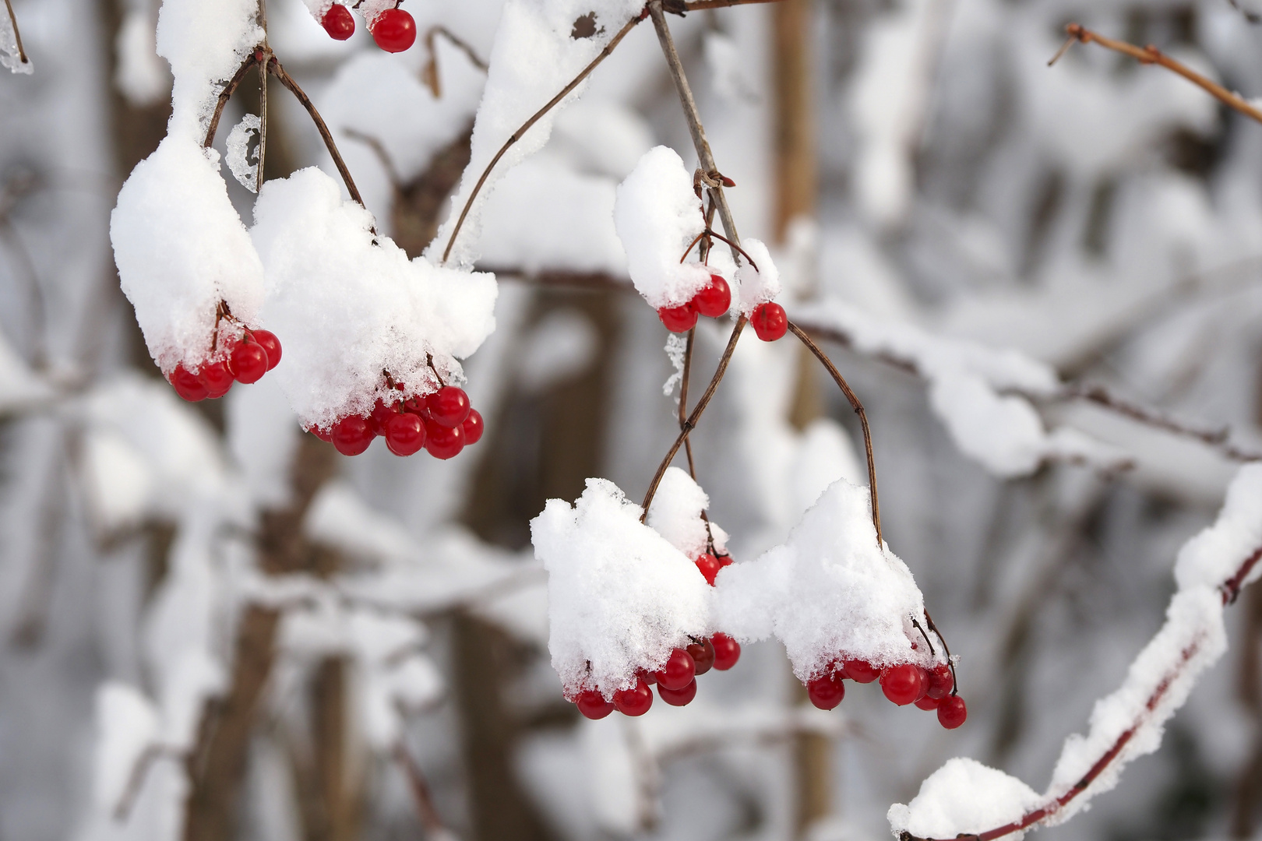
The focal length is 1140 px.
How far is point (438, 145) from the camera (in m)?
0.35
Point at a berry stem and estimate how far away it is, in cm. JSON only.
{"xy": [857, 410], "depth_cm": 24.4}
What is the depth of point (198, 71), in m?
0.23
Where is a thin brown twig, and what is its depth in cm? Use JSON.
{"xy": [533, 121], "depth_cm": 24.1}
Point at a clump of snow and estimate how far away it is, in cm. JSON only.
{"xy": [357, 304], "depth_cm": 24.0}
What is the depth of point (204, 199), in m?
0.23
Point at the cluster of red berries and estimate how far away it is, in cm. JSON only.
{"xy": [410, 425], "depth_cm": 25.6}
